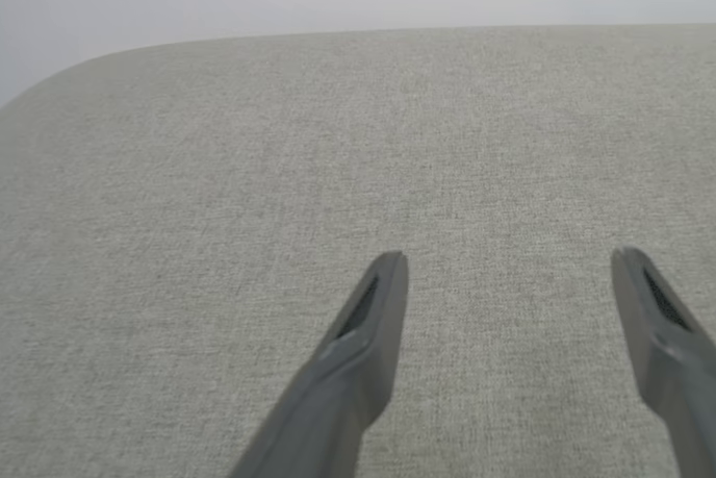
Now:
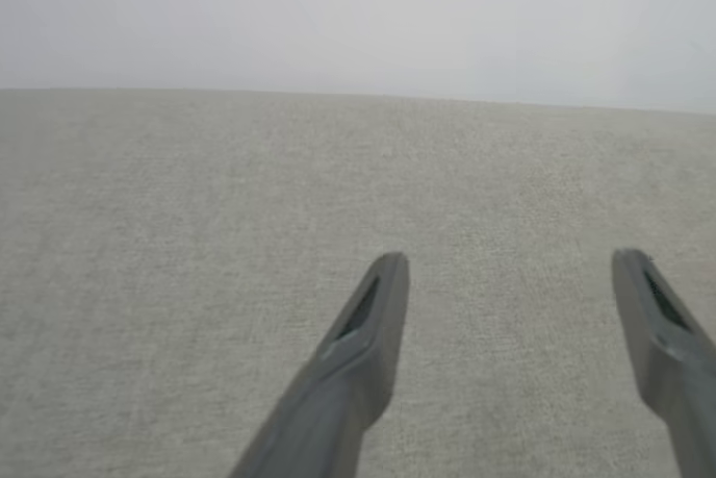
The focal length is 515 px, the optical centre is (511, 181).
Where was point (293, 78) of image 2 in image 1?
[429, 22]
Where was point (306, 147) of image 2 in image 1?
[466, 68]
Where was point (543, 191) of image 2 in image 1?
[695, 94]
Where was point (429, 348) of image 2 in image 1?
[611, 222]
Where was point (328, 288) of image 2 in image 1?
[513, 177]
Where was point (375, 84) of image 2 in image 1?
[502, 23]
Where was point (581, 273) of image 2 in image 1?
out of view
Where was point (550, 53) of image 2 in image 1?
out of view
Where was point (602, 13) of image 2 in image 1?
out of view
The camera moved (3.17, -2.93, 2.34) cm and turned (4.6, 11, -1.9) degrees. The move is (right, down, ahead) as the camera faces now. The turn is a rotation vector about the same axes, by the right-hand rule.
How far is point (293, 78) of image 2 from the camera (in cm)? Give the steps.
Same point in image 1: (429, 22)
Lens distortion: small
Corrected for the turn = (429, 22) rotated by (-4.6, -11, 1.9) degrees = (331, 55)
Parallax in x = 331 − 293 = 38 px
Pixels from centre = 331 − 511 = -180 px
Depth = (focal length × move right − pixels from centre × move ahead) / parallax = (515 × 3.17 − (-180) × 2.34) / 38 = (1632.55 − (-421.2)) / 38 = 2053.75 / 38 = 54.0 cm
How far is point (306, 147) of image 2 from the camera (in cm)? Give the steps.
Same point in image 1: (466, 68)
Lens distortion: small
Corrected for the turn = (466, 68) rotated by (-4.6, -11, 1.9) degrees = (368, 104)
Parallax in x = 368 − 306 = 62 px
Pixels from centre = 368 − 511 = -143 px
Depth = (focal length × move right − pixels from centre × move ahead) / parallax = (515 × 3.17 − (-143) × 2.34) / 62 = (1632.55 − (-334.62)) / 62 = 1967.17 / 62 = 31.7 cm
